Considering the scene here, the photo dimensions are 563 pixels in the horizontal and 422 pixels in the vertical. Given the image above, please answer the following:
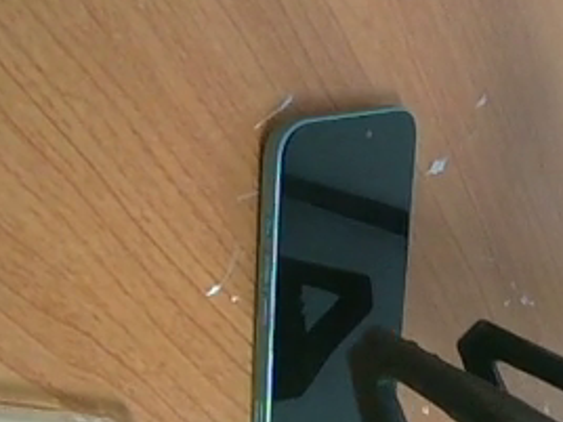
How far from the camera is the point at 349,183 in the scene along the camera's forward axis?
0.281 meters

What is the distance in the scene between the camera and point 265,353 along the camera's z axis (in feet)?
0.901

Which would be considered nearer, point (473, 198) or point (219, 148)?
point (219, 148)

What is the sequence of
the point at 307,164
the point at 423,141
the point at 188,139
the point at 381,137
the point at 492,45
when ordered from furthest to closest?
1. the point at 492,45
2. the point at 423,141
3. the point at 381,137
4. the point at 307,164
5. the point at 188,139

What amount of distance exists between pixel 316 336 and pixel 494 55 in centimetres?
14.8

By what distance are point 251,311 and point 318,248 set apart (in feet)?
0.100

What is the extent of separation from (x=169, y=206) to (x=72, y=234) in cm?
3.2

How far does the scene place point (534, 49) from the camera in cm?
37.1

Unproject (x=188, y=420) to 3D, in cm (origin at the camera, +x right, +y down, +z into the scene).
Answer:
(-2.9, 6.6, 26.4)

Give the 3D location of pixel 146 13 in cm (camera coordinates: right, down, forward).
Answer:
(-3.7, -5.4, 22.0)

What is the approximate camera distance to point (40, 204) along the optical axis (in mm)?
210

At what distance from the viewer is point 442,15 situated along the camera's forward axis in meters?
0.316

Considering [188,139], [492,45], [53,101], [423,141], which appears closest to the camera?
[53,101]

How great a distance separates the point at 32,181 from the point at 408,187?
0.147 m

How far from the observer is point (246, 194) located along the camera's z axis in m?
0.261

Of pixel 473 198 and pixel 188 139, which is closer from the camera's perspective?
pixel 188 139

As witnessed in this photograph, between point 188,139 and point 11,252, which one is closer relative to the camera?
point 11,252

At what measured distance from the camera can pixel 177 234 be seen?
24.5cm

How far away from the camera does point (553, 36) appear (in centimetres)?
38.0

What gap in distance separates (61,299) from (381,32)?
0.481 feet

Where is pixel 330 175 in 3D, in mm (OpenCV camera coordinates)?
(16, -12, 274)

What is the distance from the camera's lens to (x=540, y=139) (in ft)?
1.283

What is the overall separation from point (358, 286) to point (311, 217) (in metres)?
0.039
